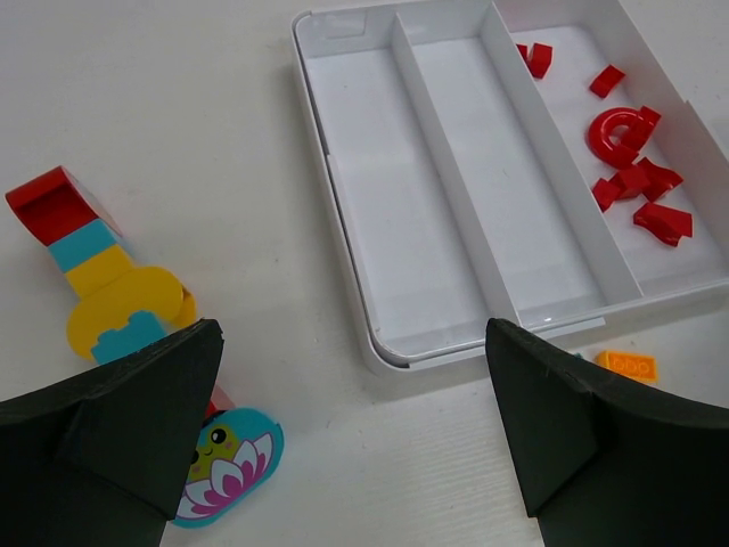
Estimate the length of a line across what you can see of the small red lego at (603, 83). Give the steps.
Actual size: about 2.7 cm
Opposite edges: (595, 93), (617, 69)
Size in the image = sqrt((617 - 595)^2 + (93 - 69)^2) = 33 px
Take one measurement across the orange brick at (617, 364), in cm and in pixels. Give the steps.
Actual size: about 3.7 cm
Opposite edges: (595, 362), (656, 370)
Size in the image = sqrt((656 - 595)^2 + (370 - 362)^2) = 62 px
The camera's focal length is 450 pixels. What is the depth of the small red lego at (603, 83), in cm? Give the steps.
Depth = focal length * actual size / size in the image = 450 * 2.7 / 33 = 36.8 cm
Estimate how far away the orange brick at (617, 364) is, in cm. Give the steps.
Depth = focal length * actual size / size in the image = 450 * 3.7 / 62 = 26.9 cm
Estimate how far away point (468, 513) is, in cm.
24.6
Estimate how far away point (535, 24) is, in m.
0.38
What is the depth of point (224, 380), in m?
0.27
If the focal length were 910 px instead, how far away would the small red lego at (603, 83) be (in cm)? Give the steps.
Depth = focal length * actual size / size in the image = 910 * 2.7 / 33 = 74.5 cm
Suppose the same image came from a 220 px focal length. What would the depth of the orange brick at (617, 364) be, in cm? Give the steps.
Depth = focal length * actual size / size in the image = 220 * 3.7 / 62 = 13.1 cm
